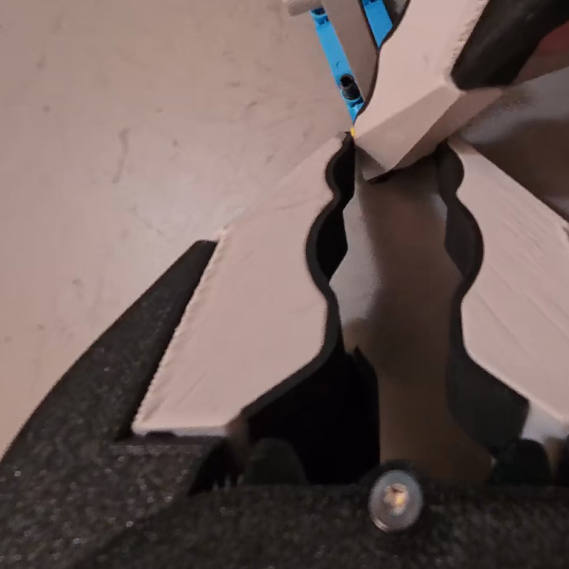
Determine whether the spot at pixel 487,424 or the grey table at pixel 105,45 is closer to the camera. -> spot at pixel 487,424
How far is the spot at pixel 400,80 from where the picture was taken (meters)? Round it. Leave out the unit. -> 0.10
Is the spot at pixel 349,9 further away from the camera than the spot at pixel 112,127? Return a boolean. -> False
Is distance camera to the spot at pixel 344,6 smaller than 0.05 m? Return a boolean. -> False
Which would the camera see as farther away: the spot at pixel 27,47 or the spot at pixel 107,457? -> spot at pixel 27,47
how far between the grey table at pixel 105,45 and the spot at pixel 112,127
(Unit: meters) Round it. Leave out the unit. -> 0.03
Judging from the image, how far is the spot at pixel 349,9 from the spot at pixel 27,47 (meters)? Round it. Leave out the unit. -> 0.15
